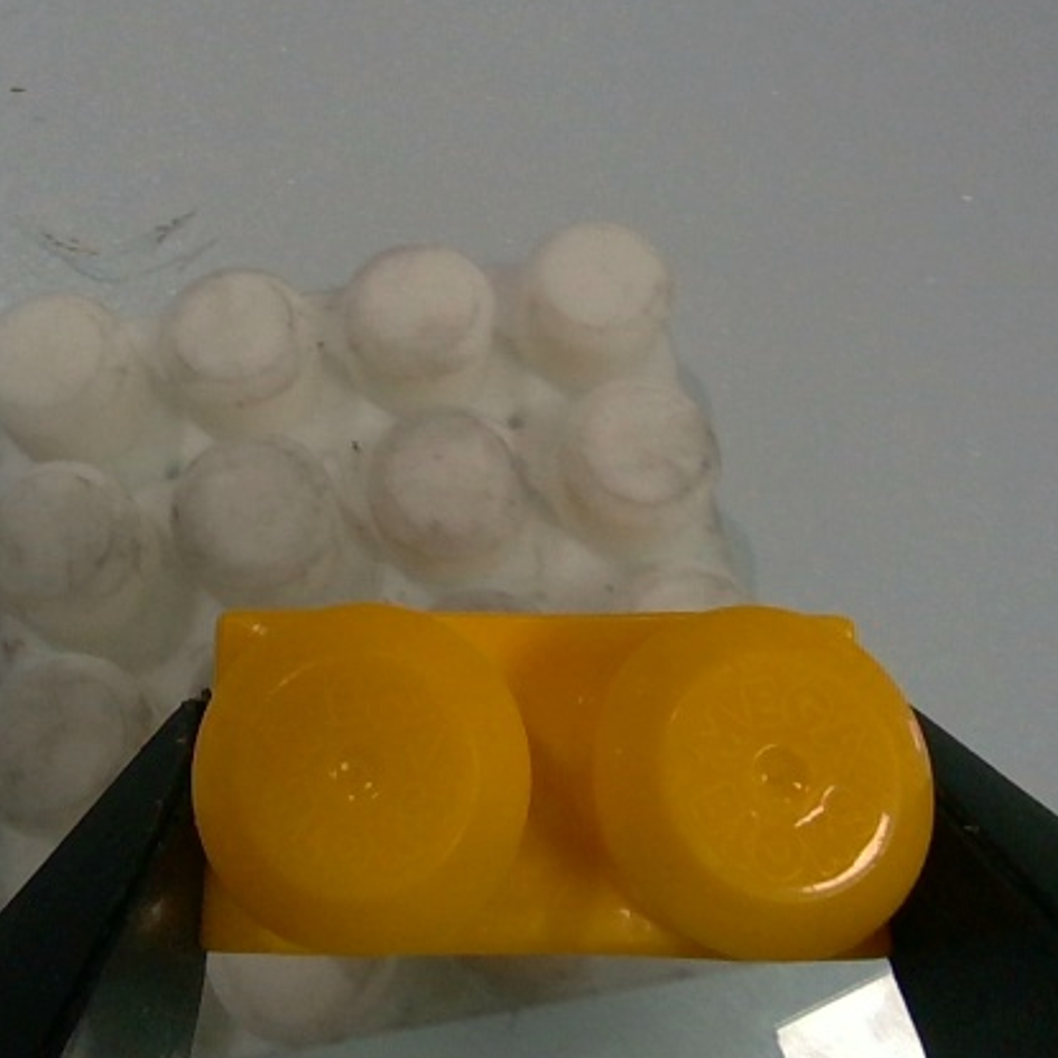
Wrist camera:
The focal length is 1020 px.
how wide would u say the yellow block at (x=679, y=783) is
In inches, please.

1.1in

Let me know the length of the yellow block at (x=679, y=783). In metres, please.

0.054m

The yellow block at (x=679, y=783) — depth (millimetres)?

73mm

